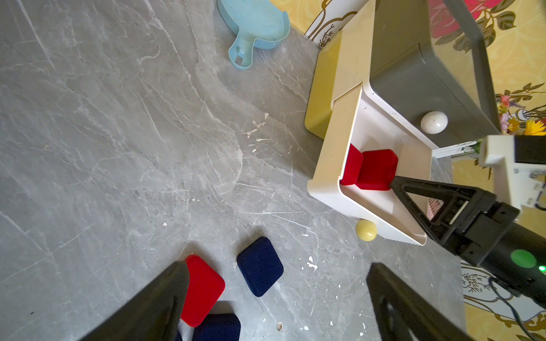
How far and in which direction is the light blue dustpan from the gripper's fingertips? Give it as x, y, z in inches using camera axes x forward, y right, z down.
[10.7, -1.2, -12.1]
